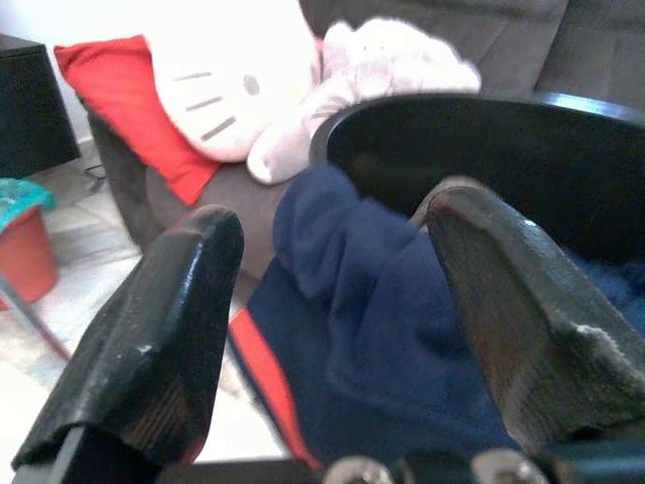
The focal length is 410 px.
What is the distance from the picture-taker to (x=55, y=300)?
89.5cm

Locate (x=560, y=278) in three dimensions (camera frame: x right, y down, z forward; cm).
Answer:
(3.6, 0.6, 6.2)

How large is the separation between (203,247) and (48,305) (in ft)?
3.311

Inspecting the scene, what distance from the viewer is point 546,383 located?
0.063 metres

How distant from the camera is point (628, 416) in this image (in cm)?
5.4

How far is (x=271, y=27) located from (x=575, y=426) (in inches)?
32.14

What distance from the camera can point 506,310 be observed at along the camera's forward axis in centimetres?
6.8

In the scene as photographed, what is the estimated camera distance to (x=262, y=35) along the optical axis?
735mm

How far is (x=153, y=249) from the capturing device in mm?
72

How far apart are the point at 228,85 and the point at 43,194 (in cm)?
44.5

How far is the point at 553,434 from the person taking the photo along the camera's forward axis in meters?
0.064

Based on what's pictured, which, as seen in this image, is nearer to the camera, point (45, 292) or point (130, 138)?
point (130, 138)

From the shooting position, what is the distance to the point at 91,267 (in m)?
0.961

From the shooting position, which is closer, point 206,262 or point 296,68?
point 206,262

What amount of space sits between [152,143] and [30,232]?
1.139 feet

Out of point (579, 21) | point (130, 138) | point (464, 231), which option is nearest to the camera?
point (464, 231)

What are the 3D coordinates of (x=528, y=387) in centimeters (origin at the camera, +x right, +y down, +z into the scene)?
(3.3, 2.4, 6.6)
